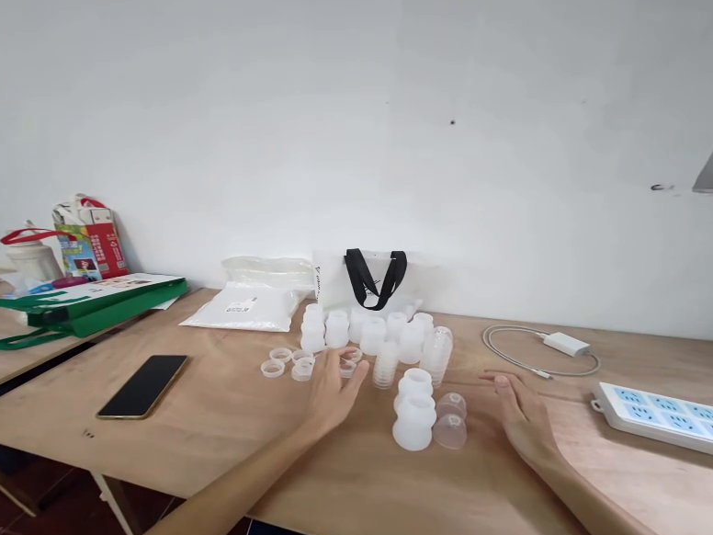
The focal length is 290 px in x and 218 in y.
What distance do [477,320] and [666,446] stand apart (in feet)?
1.282

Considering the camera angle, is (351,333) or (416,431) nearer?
(416,431)

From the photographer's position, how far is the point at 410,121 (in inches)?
25.02

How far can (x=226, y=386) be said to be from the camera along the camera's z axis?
19.45 inches

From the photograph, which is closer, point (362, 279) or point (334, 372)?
point (334, 372)

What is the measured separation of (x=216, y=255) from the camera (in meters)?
0.874

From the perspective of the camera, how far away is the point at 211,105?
0.716 meters

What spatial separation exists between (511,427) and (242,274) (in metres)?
0.774

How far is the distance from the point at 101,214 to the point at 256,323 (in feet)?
2.197

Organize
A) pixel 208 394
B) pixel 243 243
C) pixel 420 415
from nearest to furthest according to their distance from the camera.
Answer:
1. pixel 420 415
2. pixel 208 394
3. pixel 243 243

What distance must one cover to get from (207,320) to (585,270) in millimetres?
890

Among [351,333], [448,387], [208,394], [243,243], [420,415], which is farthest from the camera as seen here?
[243,243]

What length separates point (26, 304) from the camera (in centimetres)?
57.3

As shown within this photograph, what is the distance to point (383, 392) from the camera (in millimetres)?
523

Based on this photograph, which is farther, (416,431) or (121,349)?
(121,349)

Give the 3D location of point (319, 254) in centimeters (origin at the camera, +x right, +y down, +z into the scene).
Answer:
(-8.5, -3.7, 65.8)

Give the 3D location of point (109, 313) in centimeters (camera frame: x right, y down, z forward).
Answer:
(-61.5, 15.2, 66.3)

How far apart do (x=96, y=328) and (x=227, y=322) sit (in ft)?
1.024

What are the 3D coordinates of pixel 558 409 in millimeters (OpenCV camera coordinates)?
(323, 304, 506)

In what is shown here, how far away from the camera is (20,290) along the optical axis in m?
0.626

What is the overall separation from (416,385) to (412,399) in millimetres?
32

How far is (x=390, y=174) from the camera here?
67.6 cm

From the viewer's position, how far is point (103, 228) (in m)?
0.808
